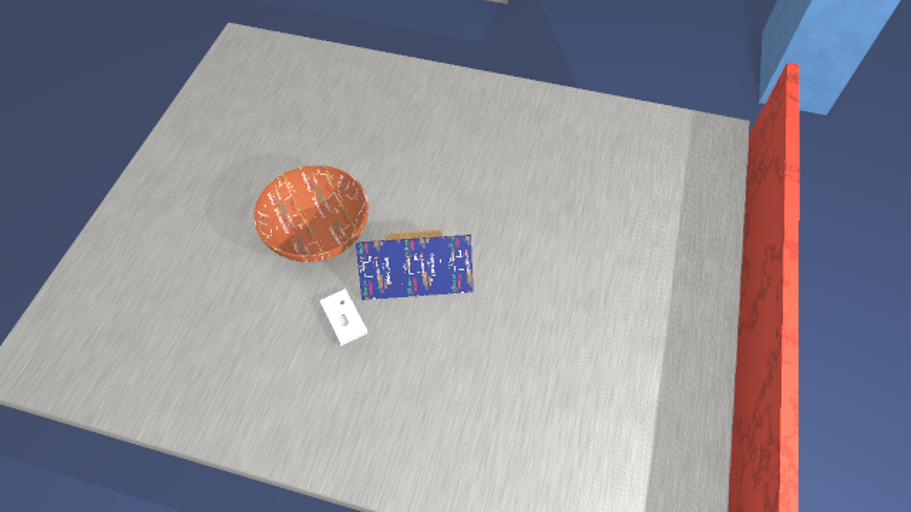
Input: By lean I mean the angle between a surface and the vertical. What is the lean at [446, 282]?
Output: approximately 37 degrees
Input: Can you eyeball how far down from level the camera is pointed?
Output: approximately 57 degrees
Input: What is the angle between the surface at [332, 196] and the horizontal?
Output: approximately 39 degrees
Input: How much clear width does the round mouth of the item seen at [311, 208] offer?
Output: approximately 173 mm
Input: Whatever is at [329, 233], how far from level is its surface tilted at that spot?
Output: approximately 0 degrees
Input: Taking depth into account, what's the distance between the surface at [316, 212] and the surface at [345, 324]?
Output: approximately 225 mm
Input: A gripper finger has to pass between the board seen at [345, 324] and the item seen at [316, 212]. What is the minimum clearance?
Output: approximately 53 mm
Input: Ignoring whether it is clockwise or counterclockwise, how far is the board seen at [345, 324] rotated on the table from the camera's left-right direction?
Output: approximately 61 degrees
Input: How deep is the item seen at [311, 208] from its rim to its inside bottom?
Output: approximately 56 mm
